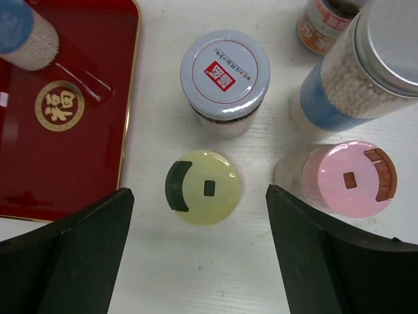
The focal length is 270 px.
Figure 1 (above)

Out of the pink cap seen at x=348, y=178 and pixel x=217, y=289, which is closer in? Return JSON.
{"result": "pink cap seen at x=348, y=178"}
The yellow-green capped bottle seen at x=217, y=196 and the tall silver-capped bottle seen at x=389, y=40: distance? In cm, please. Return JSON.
{"result_cm": 11.7}
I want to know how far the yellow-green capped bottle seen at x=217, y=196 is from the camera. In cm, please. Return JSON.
{"result_cm": 16.3}
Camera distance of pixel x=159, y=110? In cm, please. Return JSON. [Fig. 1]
{"result_cm": 27.9}
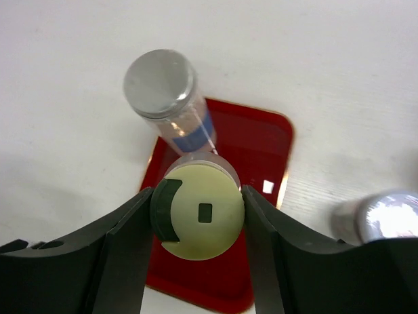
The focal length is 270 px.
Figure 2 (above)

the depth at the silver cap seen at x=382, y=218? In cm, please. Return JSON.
{"result_cm": 21.4}
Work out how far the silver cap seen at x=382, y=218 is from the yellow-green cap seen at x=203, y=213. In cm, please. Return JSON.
{"result_cm": 17.3}
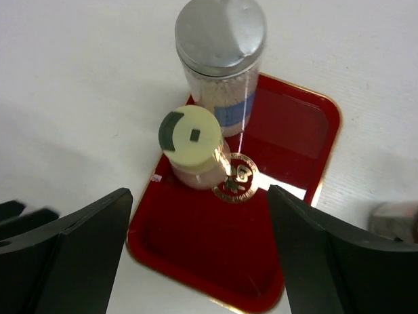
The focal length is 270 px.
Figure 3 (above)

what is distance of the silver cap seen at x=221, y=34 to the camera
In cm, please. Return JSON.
{"result_cm": 16.3}
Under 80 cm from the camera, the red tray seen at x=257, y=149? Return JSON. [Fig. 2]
{"result": true}
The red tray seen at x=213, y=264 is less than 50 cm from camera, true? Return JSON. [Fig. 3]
{"result": true}
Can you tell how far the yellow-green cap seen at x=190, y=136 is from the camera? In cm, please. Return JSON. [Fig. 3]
{"result_cm": 19.7}
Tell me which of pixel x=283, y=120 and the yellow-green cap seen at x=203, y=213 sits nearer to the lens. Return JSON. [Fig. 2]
{"result": "yellow-green cap seen at x=203, y=213"}
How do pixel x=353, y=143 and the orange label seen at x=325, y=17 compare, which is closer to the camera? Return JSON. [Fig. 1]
{"result": "pixel x=353, y=143"}
